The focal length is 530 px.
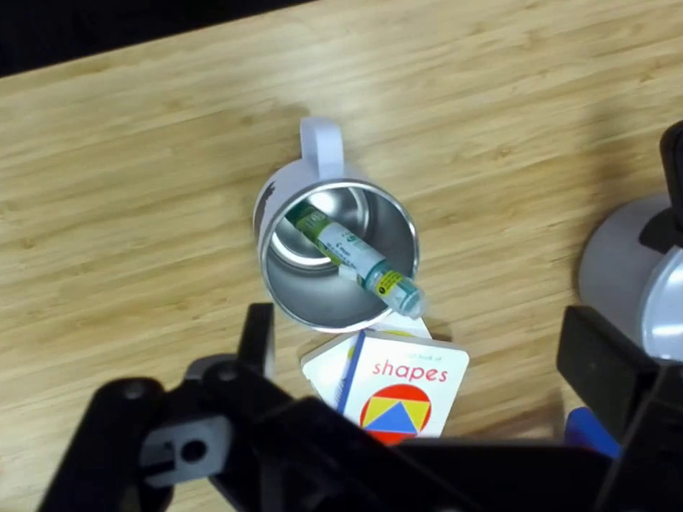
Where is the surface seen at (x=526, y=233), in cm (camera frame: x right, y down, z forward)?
(14.4, -1.8, 41.7)

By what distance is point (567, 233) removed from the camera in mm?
424

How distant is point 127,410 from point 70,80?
0.943 feet

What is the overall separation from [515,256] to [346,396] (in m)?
0.17

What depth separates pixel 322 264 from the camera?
14.75 inches

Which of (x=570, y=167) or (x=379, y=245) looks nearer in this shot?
(x=379, y=245)

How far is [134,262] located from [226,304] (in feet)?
0.23

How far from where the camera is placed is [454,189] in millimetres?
392

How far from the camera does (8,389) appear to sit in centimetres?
37.5

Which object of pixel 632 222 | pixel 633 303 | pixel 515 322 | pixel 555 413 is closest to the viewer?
pixel 633 303

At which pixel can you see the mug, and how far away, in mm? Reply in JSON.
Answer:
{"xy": [322, 299], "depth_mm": 332}

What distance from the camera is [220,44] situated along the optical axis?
12.94 inches

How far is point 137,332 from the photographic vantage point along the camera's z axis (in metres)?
0.38

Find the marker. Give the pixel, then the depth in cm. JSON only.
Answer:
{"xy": [352, 253], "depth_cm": 30.2}

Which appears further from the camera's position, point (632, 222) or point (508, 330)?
point (508, 330)

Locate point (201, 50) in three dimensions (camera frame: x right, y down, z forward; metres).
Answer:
(-0.088, -0.129, 0.328)

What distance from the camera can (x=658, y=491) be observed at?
76mm

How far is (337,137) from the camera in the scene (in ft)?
0.93

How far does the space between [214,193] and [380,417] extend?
21.6 cm
